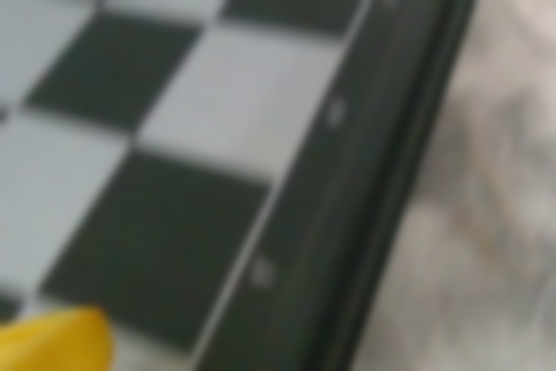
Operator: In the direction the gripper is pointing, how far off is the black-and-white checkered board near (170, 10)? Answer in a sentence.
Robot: The approach-axis offset between the TCP and the black-and-white checkered board near (170, 10) is 8.4 cm.
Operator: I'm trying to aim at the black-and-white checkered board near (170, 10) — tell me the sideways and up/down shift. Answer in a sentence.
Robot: The in-plane displacement between the gripper axis and the black-and-white checkered board near (170, 10) amounts to 5.7 cm to the left and 3.6 cm up.
